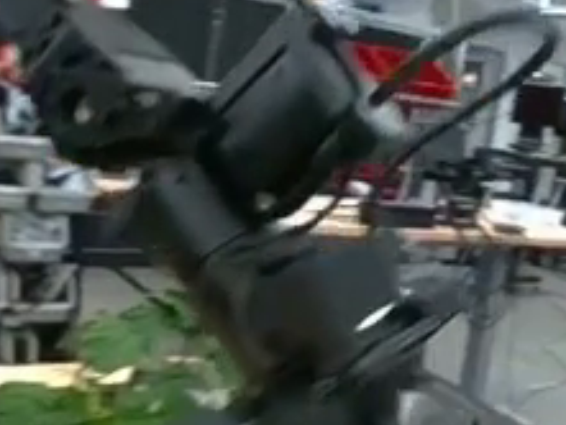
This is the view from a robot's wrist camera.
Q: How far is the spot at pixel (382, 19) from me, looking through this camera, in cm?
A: 483.4cm
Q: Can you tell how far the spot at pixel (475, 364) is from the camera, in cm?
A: 286.4cm
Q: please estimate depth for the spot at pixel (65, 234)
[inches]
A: 87.0in
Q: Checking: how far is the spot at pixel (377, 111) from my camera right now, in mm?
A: 387mm
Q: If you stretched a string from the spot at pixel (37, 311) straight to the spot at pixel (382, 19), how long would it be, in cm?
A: 323.3cm
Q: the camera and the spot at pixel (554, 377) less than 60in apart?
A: No
